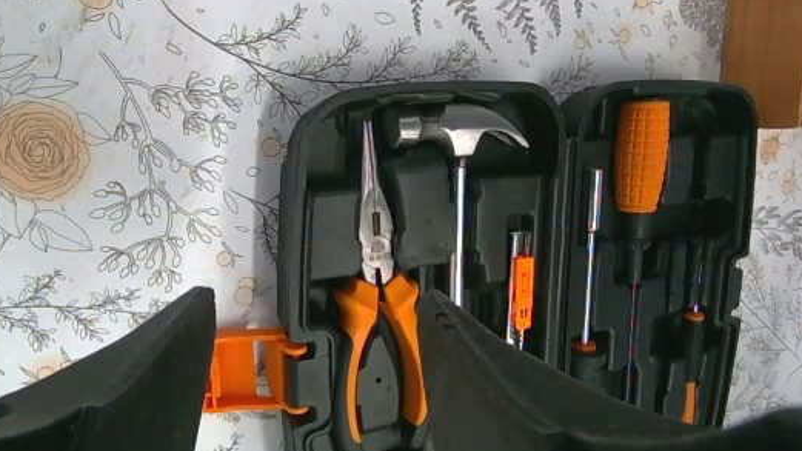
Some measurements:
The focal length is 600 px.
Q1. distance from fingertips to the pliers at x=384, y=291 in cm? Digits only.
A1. 13.4

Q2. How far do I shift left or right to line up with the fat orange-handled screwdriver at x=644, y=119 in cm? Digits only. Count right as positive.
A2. +17.5

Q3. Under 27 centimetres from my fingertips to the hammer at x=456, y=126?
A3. Yes

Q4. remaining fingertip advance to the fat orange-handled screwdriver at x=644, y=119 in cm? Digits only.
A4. 16.7

